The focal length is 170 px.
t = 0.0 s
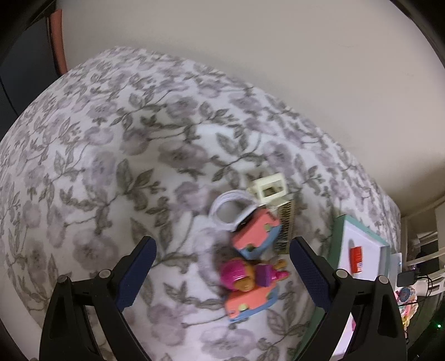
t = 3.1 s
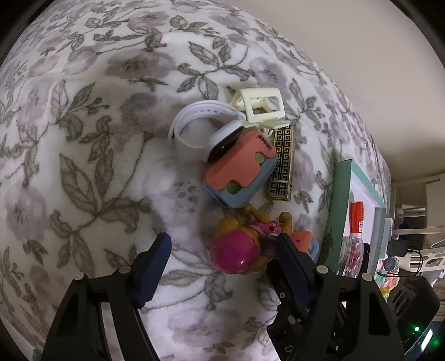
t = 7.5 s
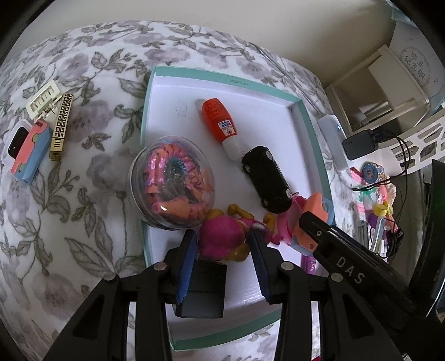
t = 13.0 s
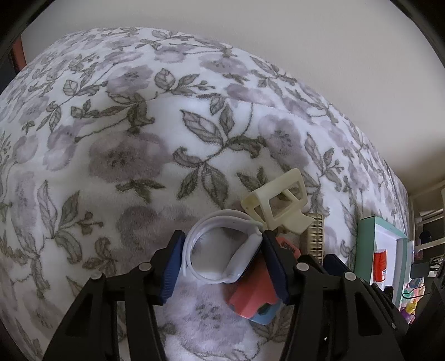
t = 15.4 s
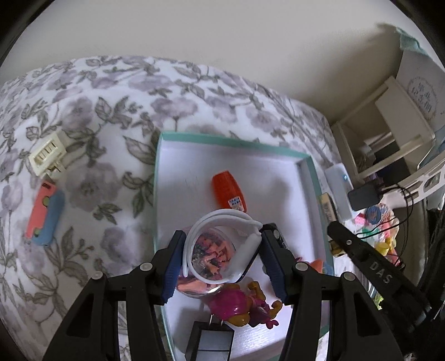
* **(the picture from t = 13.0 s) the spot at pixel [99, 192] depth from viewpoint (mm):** 114
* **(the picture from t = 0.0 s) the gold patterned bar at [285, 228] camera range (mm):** 224
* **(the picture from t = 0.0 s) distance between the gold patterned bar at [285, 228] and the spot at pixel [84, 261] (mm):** 282
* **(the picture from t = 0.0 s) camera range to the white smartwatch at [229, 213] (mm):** 233
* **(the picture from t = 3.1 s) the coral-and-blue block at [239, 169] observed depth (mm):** 134
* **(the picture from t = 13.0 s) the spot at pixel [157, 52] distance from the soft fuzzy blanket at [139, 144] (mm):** 184
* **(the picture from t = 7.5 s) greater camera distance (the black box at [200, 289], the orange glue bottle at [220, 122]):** orange glue bottle
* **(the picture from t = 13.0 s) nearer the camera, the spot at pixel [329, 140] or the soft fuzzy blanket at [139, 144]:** soft fuzzy blanket at [139, 144]
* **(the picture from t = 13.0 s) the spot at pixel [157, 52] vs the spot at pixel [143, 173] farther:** spot at pixel [157, 52]
